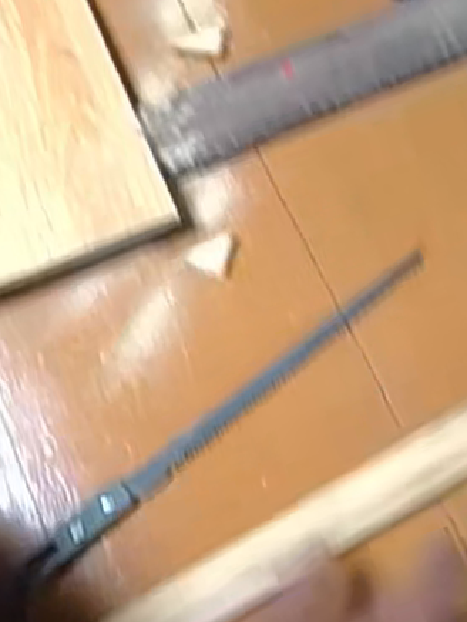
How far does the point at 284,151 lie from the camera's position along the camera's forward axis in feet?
1.955

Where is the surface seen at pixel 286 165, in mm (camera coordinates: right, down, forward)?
(33, -89, 595)

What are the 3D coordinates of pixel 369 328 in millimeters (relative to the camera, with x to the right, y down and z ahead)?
(80, 9, 583)

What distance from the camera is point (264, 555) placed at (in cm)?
52.6

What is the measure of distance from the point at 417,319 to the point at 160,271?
15.5 centimetres

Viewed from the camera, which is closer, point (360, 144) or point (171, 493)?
point (171, 493)

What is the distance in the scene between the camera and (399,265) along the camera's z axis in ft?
1.897

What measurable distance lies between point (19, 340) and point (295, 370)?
158 millimetres

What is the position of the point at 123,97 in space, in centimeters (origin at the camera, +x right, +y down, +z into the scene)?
(-6.7, -13.0, 58.6)

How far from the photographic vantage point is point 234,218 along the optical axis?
0.587 meters

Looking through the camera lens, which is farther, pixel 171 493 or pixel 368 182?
pixel 368 182

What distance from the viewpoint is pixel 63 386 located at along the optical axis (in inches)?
22.02

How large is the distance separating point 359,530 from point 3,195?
26.9cm

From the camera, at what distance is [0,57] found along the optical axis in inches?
22.93

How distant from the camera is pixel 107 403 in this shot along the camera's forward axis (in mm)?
556

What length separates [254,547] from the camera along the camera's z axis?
528 mm

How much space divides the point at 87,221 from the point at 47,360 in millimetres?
82

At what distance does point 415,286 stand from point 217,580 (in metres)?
0.202

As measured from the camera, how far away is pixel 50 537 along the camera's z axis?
531 millimetres

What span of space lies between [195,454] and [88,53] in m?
0.252
